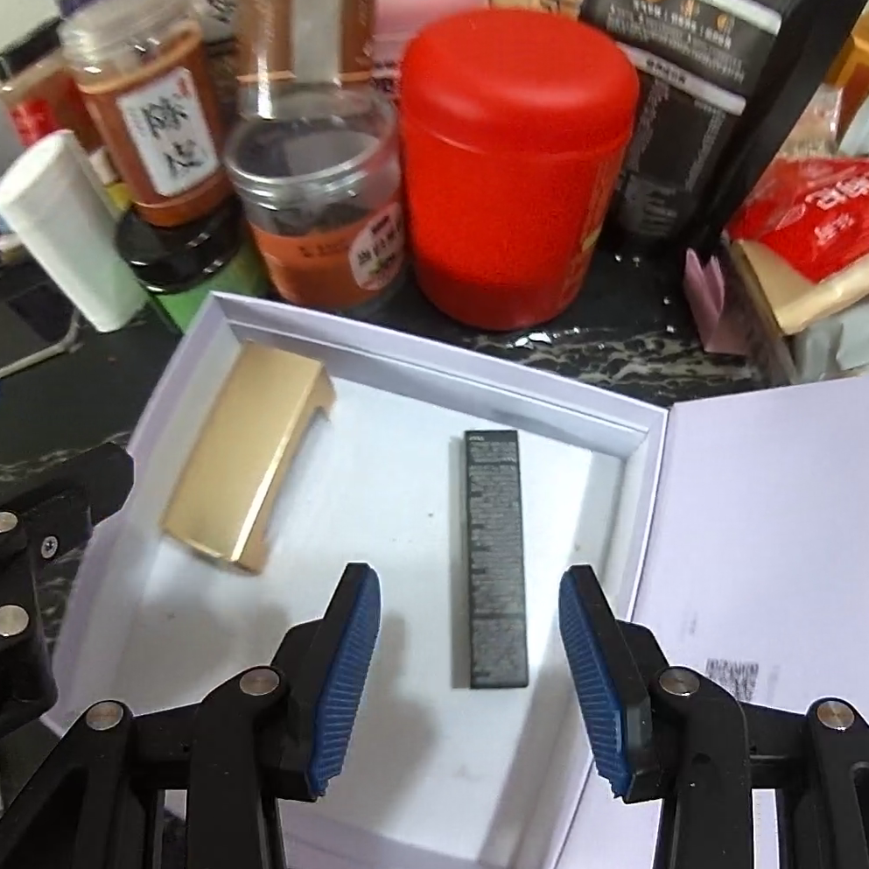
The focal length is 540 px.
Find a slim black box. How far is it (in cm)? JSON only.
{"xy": [494, 557], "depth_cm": 22.6}
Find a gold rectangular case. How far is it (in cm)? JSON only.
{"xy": [245, 469], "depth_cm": 21.7}
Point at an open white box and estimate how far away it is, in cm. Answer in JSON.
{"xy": [201, 381], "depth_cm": 24.4}
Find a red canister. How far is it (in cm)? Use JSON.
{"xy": [516, 171], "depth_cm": 18.9}
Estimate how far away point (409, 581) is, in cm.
24.0
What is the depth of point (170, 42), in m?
0.146
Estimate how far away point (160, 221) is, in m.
0.220
